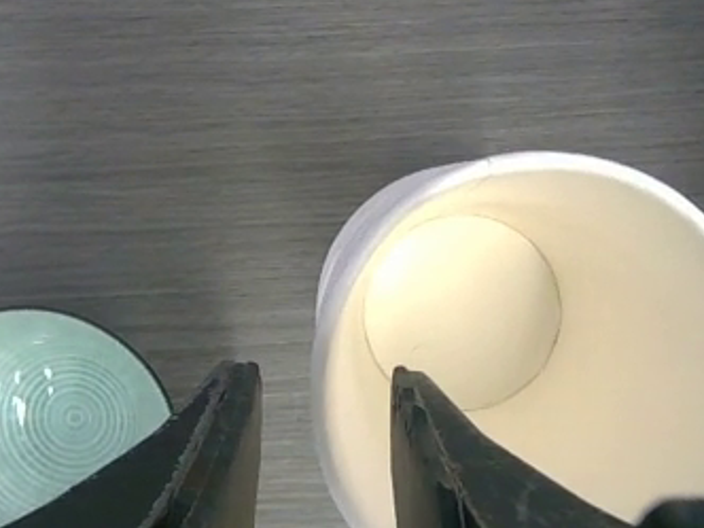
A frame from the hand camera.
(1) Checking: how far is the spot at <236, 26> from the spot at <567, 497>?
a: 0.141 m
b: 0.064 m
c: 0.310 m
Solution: c: 0.310 m
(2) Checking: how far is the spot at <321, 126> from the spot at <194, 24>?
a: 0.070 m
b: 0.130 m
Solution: a: 0.070 m
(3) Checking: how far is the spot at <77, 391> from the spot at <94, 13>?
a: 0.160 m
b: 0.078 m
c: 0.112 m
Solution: a: 0.160 m
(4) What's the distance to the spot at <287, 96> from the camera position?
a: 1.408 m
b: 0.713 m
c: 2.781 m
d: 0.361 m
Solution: d: 0.361 m
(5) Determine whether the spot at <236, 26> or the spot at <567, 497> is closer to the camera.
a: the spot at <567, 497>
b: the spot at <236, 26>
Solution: a: the spot at <567, 497>
